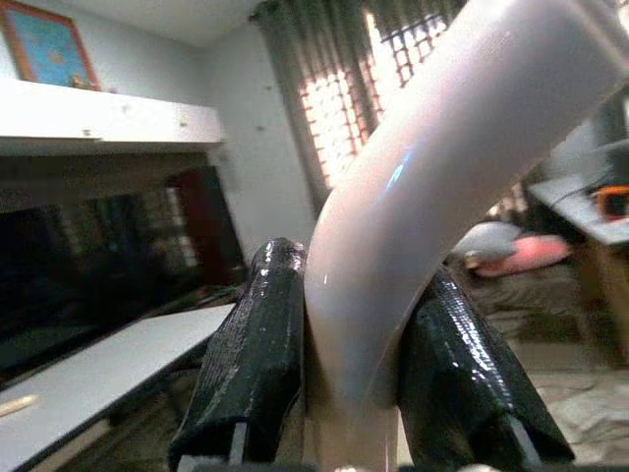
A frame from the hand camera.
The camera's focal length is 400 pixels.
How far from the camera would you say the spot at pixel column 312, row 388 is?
7.2 cm
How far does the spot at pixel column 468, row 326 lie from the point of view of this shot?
6.0 cm
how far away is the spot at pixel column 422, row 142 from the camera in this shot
6.0 cm
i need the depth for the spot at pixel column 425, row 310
6.3 cm
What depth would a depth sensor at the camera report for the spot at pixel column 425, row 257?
6.3 cm
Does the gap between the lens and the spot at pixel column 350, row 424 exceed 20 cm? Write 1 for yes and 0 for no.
0
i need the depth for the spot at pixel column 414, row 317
6.4 cm
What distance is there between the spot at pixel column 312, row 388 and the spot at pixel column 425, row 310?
2.6 cm
